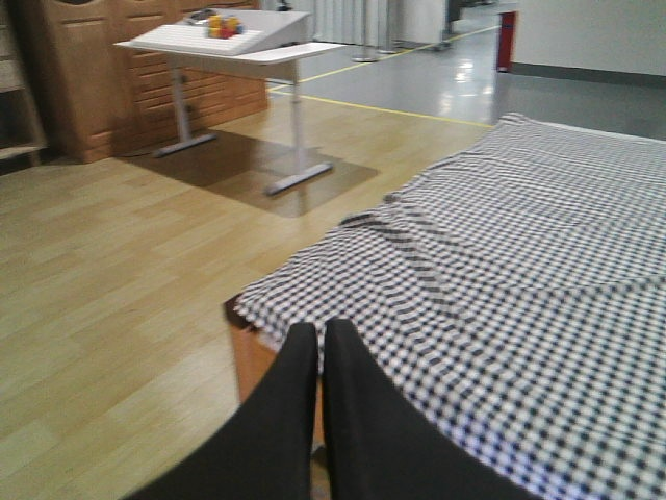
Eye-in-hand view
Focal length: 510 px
Give the depth of pixel (488, 400) relative to the camera. Answer in inches. Roughly is fine. Don't use digits. Answer: twenty-eight inches
Give an estimate of the distance between pixel (313, 163) and pixel (375, 454). Answer in inches. Roughly is fine. Don't use digits. Answer: one hundred eighteen inches
From the camera, how far is pixel (552, 340)? Answer in inches. Roughly is fine. Don't use digits. Answer: thirty-two inches
Along the viewing direction, how far away is pixel (39, 50)? Answer in inches. Roughly is fine. Don't use digits. Answer: one hundred twelve inches
Assess if pixel (335, 253) is at a larger distance from the camera than pixel (226, 177). Answer yes or no. Answer: no
Estimate how far from the lens pixel (313, 163) is. Answer in inches. Roughly is fine. Don't use digits. Answer: one hundred twenty inches
Pixel (375, 454) — depth? Answer in inches. Roughly is fine. Don't use digits. Answer: three inches
